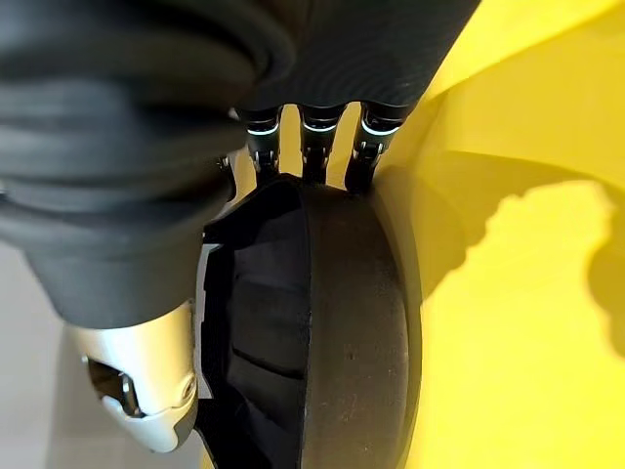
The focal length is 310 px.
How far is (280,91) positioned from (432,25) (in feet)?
0.122

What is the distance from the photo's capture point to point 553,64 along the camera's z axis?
0.104 metres

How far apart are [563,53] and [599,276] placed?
0.243 ft

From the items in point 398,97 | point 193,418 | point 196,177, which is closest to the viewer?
point 196,177

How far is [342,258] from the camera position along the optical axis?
12.0 cm

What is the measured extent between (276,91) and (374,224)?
79 millimetres

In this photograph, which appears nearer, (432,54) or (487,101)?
(432,54)

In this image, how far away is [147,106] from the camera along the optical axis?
0.142 feet

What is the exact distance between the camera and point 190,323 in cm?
8.5

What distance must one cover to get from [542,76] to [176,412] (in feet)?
0.535

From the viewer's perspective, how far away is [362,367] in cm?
11.1

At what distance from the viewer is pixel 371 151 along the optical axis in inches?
4.96

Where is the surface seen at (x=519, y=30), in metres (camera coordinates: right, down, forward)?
(0.080, -0.079, 0.111)

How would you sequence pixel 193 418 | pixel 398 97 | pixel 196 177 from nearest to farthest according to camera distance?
pixel 196 177 → pixel 398 97 → pixel 193 418

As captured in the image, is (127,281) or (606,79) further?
(606,79)

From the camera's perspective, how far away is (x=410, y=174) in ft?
0.473

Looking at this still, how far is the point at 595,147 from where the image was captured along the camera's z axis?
94 mm

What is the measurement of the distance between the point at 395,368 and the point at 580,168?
0.300ft

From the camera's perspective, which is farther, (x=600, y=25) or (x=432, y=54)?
(x=600, y=25)

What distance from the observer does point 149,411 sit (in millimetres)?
88

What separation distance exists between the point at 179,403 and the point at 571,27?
0.173 m

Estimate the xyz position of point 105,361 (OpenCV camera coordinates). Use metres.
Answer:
(-0.047, 0.027, 0.076)

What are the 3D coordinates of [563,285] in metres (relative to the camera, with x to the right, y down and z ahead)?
(0.085, 0.012, 0.099)
